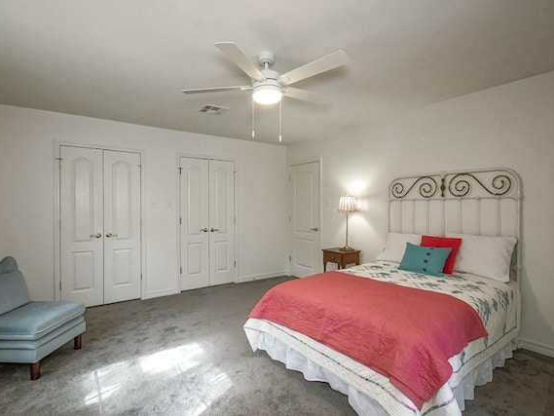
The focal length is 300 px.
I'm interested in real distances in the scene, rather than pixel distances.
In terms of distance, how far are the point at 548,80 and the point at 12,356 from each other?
505 cm

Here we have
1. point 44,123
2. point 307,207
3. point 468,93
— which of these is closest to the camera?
point 468,93

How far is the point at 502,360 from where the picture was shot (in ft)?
8.27

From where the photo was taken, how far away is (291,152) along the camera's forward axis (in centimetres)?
562

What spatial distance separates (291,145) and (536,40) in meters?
3.82

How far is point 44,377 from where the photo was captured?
2346 mm

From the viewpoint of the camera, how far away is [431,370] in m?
1.63

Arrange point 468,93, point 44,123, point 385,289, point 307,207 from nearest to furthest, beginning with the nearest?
point 385,289 < point 468,93 < point 44,123 < point 307,207

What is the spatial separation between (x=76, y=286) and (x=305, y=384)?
3.31 m

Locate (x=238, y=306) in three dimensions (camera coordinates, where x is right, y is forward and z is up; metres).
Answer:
(-0.53, 4.03, -1.33)

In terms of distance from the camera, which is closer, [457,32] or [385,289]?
[457,32]

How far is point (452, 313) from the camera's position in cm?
199

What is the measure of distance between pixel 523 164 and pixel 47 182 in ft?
17.4

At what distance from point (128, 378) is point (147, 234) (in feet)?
7.77

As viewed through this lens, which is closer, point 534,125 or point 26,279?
point 534,125

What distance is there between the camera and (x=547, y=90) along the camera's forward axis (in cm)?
269

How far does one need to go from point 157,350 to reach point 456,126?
12.7 feet

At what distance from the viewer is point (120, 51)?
2.27 metres

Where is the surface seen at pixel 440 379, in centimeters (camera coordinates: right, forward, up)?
(88, 161, -92)

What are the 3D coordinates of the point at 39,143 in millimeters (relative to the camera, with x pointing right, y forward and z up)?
(-2926, 3666, 791)

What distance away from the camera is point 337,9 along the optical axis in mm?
1792

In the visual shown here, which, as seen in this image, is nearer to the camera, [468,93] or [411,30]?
[411,30]

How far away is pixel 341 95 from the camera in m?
3.17
